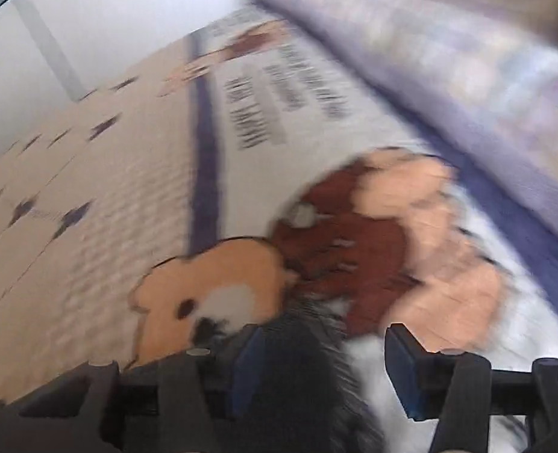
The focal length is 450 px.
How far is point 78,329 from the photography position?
0.305m

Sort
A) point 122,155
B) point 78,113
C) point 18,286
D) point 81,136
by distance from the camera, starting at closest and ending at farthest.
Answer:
point 18,286, point 122,155, point 81,136, point 78,113

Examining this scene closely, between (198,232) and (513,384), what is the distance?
0.271 meters

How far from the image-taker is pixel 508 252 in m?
0.189

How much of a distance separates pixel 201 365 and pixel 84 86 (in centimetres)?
174.3

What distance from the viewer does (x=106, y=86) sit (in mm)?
1021

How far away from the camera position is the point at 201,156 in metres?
0.436

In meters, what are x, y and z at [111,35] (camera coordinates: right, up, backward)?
(-0.639, 0.703, -1.481)

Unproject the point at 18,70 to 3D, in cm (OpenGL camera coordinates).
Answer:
(-103.5, 60.4, -146.9)

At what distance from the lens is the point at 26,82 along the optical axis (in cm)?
150.3

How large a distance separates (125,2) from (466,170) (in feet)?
5.159

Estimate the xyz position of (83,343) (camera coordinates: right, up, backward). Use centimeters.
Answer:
(-14.0, -8.2, -28.9)

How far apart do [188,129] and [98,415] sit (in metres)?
0.481

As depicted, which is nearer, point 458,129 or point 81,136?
point 458,129

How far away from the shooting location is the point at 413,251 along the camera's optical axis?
0.709ft

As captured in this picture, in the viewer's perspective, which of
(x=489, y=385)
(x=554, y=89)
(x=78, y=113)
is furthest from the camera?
(x=78, y=113)

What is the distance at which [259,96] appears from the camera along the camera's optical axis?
0.493m

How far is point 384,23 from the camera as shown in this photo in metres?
0.367

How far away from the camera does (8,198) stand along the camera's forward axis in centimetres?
71.9

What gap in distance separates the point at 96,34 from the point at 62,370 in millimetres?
1538

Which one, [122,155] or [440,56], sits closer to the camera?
[440,56]

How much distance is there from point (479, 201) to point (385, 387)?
11.3 centimetres

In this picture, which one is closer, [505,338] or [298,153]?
[505,338]
